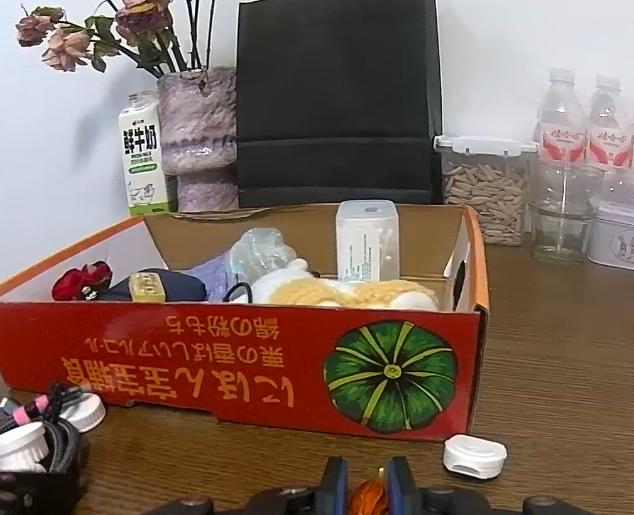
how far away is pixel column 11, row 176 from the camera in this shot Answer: Around 0.990 metres
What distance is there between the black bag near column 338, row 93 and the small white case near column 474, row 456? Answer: Around 0.469 metres
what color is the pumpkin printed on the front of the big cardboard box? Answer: The printed pumpkin is green with yellowish stripes.
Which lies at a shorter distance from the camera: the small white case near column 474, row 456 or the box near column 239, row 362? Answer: The small white case
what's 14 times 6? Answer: 14 times 6 is 84.
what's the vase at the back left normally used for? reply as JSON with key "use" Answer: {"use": "holding flowers"}
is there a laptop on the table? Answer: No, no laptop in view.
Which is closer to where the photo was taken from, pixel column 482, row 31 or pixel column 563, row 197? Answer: Pixel column 563, row 197
